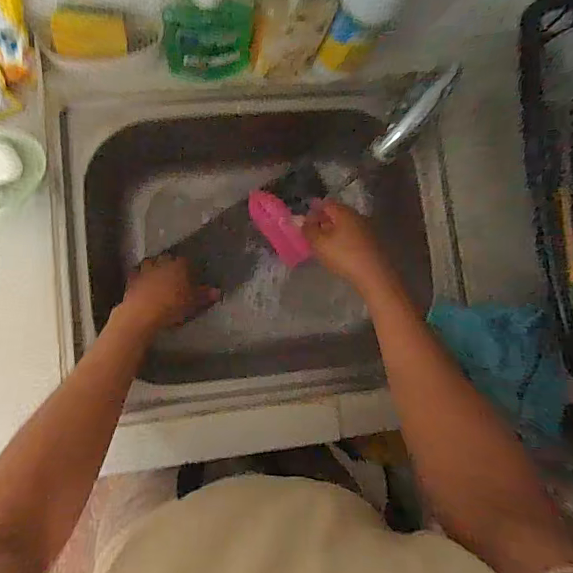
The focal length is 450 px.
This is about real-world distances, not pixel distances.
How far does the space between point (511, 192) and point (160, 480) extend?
20.46 inches

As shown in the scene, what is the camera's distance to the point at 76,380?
1.263ft

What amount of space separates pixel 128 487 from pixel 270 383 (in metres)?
0.19

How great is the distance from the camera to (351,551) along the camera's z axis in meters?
0.28

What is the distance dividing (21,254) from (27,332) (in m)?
0.09

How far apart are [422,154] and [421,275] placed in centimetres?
15.8

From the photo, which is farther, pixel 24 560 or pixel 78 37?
pixel 78 37

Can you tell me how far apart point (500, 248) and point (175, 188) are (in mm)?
472

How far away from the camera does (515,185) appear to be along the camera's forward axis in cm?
53.5

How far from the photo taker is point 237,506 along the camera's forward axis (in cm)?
34.6

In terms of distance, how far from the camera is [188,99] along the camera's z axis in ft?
1.78

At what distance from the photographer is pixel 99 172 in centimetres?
64.9

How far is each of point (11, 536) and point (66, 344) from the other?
223 millimetres

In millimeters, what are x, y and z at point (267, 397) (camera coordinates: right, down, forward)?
(-25, 133, 556)

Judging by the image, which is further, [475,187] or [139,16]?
[475,187]

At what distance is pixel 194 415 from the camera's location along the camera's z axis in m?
0.54

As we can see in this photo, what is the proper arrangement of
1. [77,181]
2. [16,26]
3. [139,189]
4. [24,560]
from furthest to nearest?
[139,189], [77,181], [16,26], [24,560]

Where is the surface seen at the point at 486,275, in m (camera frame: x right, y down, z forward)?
(0.241, -0.016, 0.571)

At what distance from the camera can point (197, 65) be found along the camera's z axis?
487 millimetres

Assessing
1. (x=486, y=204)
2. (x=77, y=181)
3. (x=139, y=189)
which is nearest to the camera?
(x=77, y=181)

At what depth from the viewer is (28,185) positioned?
0.47 metres

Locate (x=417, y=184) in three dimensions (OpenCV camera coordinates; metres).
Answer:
(0.170, -0.137, 0.603)

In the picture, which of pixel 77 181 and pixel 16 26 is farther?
pixel 77 181
